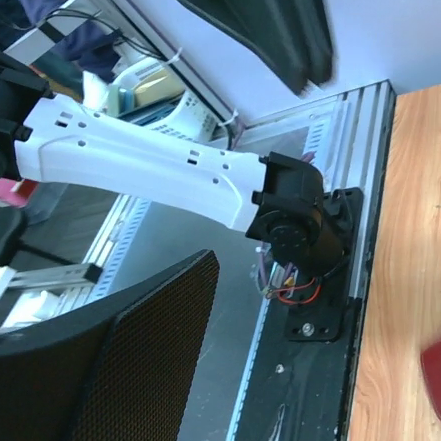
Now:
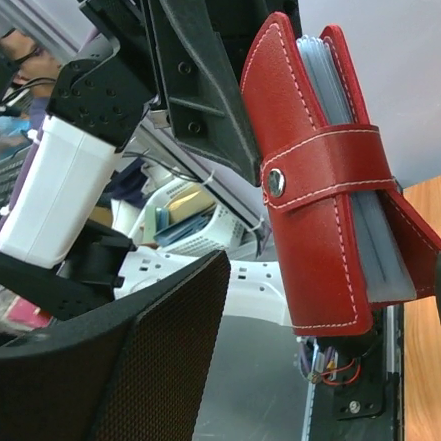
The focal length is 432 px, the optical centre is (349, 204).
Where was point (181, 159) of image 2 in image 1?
[141, 29]
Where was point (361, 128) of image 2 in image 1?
moved
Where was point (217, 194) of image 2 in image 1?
[184, 77]
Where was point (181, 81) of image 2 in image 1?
moved
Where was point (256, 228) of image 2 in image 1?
[228, 123]
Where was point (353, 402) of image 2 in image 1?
[307, 324]
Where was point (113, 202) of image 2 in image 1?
[85, 75]
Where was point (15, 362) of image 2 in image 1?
on the gripper
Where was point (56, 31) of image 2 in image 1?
out of view
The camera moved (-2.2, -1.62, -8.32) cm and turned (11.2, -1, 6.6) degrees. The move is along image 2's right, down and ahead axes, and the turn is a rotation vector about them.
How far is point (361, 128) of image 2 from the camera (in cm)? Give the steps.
In image 1: it moved, so can't triangulate
Depth: about 13.6 cm
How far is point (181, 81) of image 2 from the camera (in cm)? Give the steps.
In image 1: it moved, so can't triangulate
Depth: about 20.7 cm
